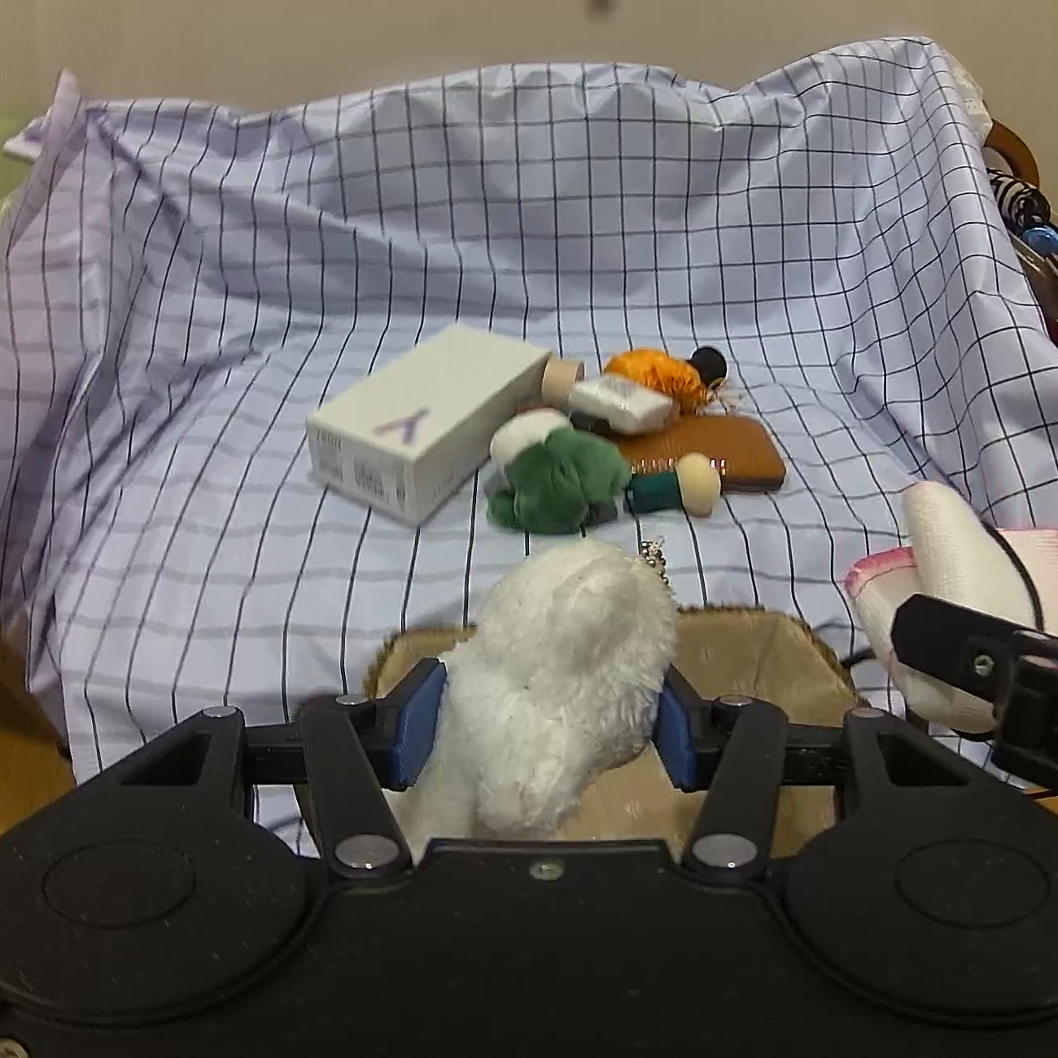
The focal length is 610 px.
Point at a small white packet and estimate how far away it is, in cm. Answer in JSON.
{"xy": [619, 403], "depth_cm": 40.6}
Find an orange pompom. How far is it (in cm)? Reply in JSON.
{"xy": [657, 371], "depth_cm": 44.2}
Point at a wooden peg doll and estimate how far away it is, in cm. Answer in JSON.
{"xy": [677, 483], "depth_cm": 38.6}
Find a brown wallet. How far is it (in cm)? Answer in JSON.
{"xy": [722, 461], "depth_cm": 41.9}
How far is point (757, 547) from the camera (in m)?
0.37
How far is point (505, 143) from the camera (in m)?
0.49
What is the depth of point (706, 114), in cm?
48.5
